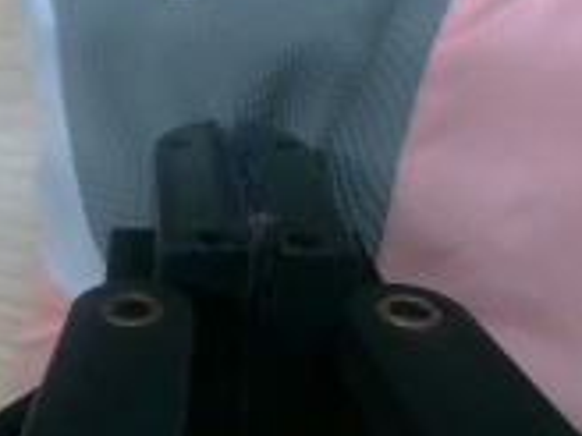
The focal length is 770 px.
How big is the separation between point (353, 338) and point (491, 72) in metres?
0.09

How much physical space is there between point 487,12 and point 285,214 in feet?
0.31

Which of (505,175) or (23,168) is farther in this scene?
(23,168)

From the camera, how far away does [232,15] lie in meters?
0.17

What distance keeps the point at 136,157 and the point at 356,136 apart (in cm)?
4.2

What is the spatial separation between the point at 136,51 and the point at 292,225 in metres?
0.09

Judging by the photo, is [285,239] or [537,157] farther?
[537,157]

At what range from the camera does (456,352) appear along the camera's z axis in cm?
7.2

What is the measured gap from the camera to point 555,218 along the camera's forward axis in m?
0.14

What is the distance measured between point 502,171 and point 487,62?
2.5cm

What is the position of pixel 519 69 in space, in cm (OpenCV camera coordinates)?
(4.2, -2.9, 15.4)

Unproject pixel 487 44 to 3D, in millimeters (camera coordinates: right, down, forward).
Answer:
(38, -34, 157)

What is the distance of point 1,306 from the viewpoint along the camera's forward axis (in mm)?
153

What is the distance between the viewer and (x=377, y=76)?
0.511 ft

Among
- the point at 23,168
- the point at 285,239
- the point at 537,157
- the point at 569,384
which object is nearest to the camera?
the point at 285,239

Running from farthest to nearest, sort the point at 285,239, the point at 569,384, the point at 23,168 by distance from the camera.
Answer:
the point at 23,168, the point at 569,384, the point at 285,239

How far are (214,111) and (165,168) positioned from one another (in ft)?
0.18

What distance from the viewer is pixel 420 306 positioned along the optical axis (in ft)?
0.26

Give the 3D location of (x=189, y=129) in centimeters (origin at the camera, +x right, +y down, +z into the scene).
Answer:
(-1.6, -1.4, 11.7)

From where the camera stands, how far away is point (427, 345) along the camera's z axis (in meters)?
0.07

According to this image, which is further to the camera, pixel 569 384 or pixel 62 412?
pixel 569 384

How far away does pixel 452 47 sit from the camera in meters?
0.16

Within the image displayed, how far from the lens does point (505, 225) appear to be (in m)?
0.14
